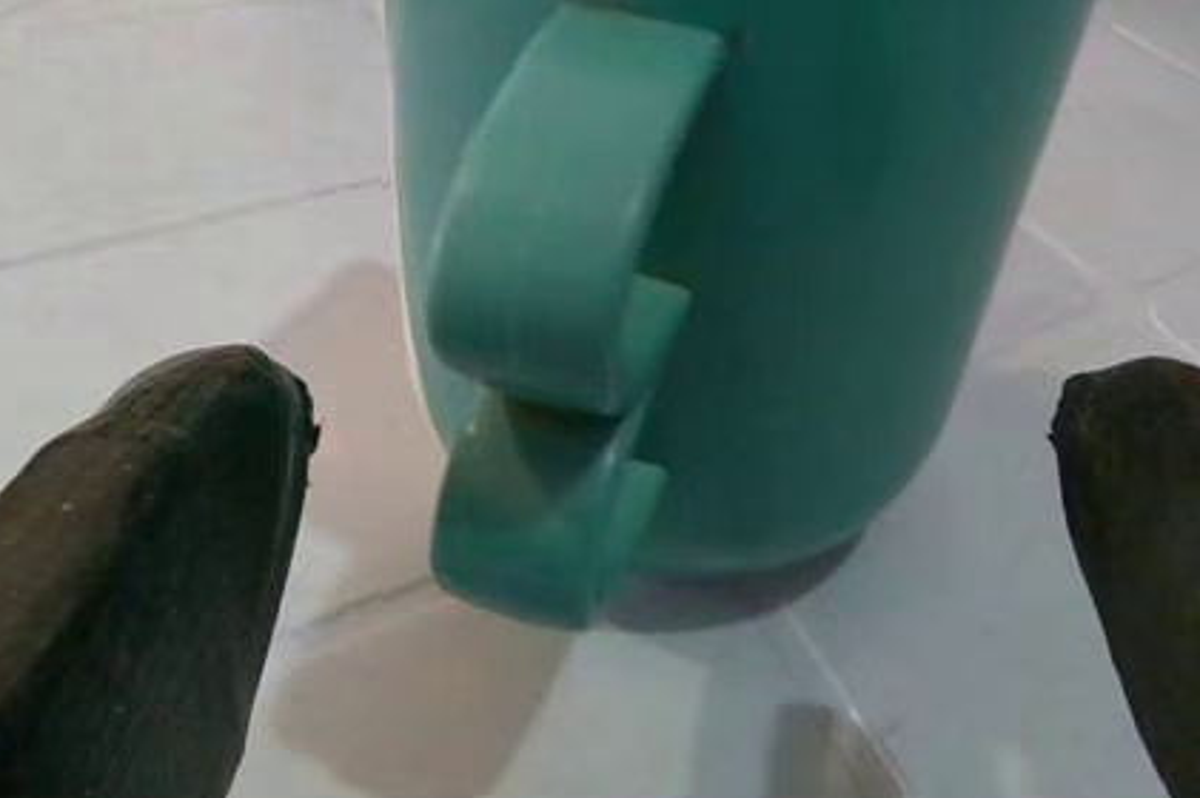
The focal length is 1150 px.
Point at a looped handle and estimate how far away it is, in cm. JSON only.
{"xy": [571, 215], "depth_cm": 8.6}
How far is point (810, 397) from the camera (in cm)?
12.5
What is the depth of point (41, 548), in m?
0.064
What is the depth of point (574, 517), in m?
0.098
